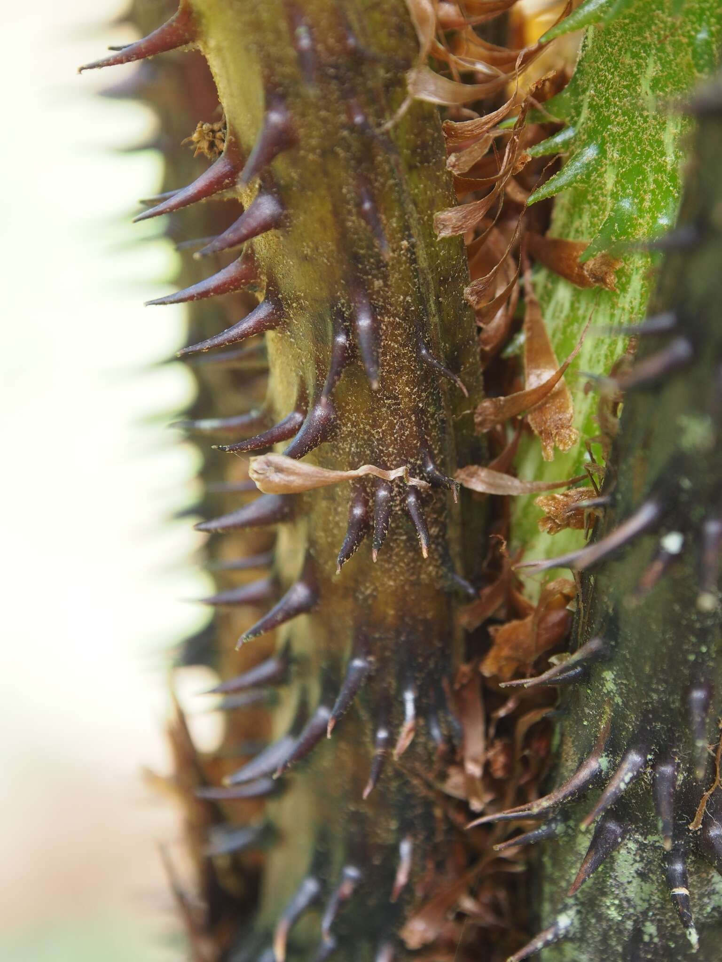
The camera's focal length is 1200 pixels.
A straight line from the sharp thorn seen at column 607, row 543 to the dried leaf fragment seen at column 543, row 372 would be 1.3 inches long.
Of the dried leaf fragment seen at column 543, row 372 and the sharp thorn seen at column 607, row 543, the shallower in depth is the sharp thorn.
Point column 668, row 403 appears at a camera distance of 4.2 inches.
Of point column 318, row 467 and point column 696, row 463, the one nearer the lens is point column 696, row 463.
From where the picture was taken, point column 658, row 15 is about 4.7 inches away.
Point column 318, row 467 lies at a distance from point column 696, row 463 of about 1.7 inches.
